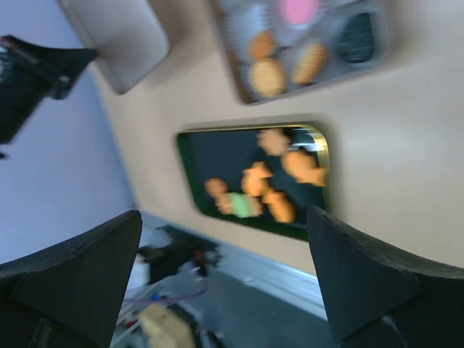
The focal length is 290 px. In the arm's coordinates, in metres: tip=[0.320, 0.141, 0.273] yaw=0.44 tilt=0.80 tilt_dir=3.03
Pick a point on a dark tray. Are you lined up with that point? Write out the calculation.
Dark tray: at (213, 152)
Going straight down, the gripper lands at: (377, 113)
Gap right in the picture ≈ -0.262 m
Gap up in the picture ≈ -0.120 m
Picture right, in the arm's axes = (cos(yaw), sin(yaw)) = (cos(0.44), sin(0.44)) = (0.905, 0.426)
Picture up, in the arm's axes = (-sin(yaw), cos(yaw)) = (-0.426, 0.905)
Move = gap right × picture right + gap up × picture up = -0.262 × (0.905, 0.426) + (-0.120) × (-0.426, 0.905) = (-0.186, -0.220) m
Target = tip + move = (0.320, 0.141) + (-0.186, -0.220) = (0.134, -0.079) m
Distance to move = √((-0.186)² + (-0.220)²) = 0.288 m
Lined up (within 0.02 m)? 0.288 ≥ 0.02, so no
